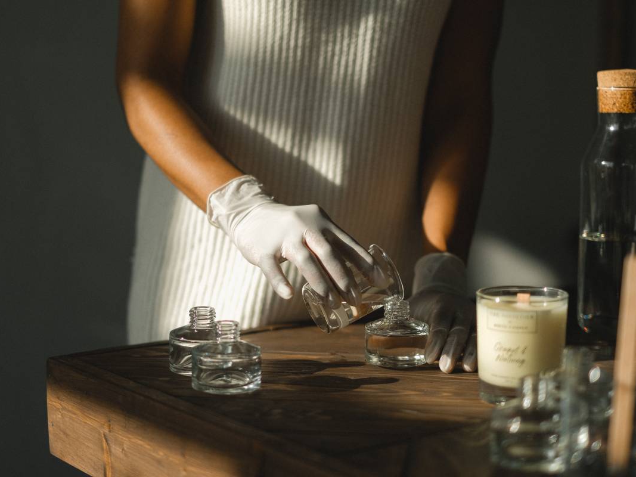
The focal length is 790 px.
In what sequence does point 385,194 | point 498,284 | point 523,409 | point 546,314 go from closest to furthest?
point 523,409
point 546,314
point 385,194
point 498,284

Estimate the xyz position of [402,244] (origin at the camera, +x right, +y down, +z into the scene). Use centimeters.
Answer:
(18, 1, 168)

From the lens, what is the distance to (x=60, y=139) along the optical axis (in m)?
2.07

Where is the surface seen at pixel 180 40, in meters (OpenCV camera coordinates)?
(-0.25, -0.36, 1.43)

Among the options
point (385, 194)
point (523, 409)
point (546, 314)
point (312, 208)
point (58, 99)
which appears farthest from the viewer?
point (58, 99)

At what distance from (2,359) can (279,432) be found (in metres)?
1.51

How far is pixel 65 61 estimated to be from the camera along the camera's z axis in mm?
2070

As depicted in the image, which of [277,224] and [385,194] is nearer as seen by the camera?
[277,224]

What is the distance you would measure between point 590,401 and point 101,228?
5.55 ft

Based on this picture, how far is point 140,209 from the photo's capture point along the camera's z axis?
5.93 feet

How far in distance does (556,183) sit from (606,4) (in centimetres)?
73

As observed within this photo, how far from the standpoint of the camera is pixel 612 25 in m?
3.07

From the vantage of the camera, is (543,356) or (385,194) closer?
(543,356)

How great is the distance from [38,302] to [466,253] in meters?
1.16

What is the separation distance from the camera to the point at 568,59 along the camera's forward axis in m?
3.23

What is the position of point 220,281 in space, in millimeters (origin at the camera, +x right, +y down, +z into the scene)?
(-192, 85, 1548)

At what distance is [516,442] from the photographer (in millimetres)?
669

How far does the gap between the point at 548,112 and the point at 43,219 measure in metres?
2.11

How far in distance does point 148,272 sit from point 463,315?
31.5 inches

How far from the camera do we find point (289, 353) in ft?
3.55

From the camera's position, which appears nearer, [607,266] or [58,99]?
[607,266]

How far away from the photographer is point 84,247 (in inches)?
84.1

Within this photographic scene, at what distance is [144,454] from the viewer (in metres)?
0.85
